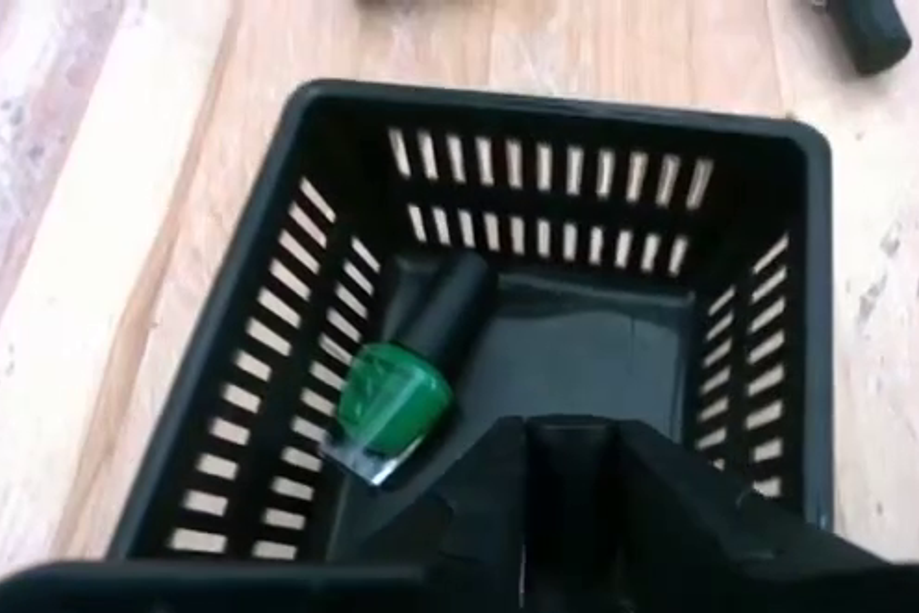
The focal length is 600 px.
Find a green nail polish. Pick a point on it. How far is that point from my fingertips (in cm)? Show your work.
Where the fingertips would meet: pixel (561, 440), depth ≈ 10.9 cm
Green nail polish: pixel (397, 387), depth ≈ 13.9 cm
Forward = object depth - fingertip depth = 13.9 - 10.9 = 3.0 cm
Right of the fingertips ≈ -3.5 cm
Down from the fingertips ≈ -0.7 cm
Straight-line distance = √(forward² + right² + down²) = √(3.0² + (-3.5)² + (-0.7)²) = 4.7 cm
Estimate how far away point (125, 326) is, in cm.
17.4
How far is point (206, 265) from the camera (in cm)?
18.0
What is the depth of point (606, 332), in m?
0.16
